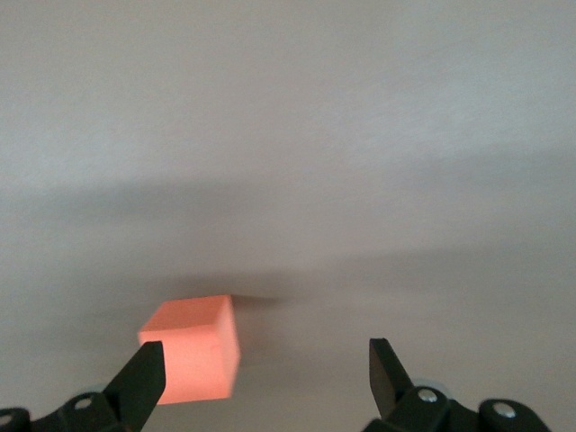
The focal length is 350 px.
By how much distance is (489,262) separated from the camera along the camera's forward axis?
304mm

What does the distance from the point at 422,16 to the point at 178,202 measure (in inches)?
9.82

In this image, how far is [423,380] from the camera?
322mm

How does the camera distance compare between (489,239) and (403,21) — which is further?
(489,239)

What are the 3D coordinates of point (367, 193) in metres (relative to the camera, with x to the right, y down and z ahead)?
(0.066, -0.020, 0.296)

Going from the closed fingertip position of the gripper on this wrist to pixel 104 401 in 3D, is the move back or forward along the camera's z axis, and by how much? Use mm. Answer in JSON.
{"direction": "back", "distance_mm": 61}

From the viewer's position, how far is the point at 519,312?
31.1 cm

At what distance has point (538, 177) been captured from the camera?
0.292 m

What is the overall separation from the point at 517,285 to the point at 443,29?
0.228 meters

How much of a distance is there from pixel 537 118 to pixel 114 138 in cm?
35.2

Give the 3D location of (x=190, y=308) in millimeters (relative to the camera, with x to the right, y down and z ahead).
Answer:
(-83, 75, 287)

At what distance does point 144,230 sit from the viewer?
0.303 metres

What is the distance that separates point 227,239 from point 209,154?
7.4 centimetres

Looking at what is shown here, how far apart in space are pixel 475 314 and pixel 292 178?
0.205 meters

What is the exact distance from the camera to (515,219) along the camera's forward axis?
0.978 ft

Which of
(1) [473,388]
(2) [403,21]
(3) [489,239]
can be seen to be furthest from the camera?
(1) [473,388]

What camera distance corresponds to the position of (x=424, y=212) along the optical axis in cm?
29.8

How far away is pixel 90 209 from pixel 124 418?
0.235 m

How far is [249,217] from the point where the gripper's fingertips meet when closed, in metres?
0.151

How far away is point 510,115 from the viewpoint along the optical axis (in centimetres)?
28.4

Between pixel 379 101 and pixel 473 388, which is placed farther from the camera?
pixel 473 388

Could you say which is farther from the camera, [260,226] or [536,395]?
[536,395]

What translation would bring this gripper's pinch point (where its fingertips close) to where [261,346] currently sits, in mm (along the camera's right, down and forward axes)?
(-16, 59, 155)

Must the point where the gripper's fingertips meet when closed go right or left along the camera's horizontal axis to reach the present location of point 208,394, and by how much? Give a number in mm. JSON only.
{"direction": "left", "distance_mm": 49}

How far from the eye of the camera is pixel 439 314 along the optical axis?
0.312 metres

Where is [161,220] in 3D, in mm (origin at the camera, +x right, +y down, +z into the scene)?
(-112, 2, 301)

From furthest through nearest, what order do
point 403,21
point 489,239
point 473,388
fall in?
point 473,388, point 489,239, point 403,21
